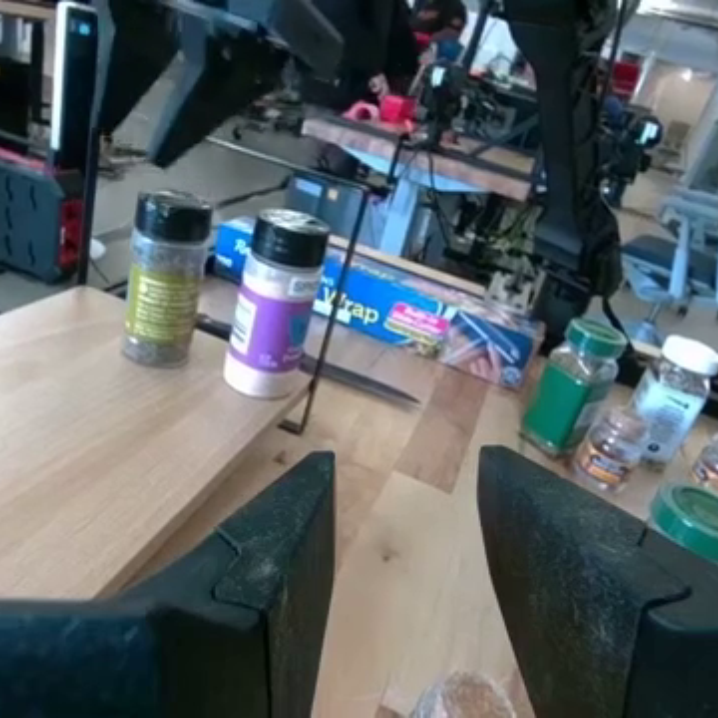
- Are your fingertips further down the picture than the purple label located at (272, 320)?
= yes
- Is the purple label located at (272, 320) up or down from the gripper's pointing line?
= down
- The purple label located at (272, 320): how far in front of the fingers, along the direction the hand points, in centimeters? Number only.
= 27.3
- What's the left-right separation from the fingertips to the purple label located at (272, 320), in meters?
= left by 0.052
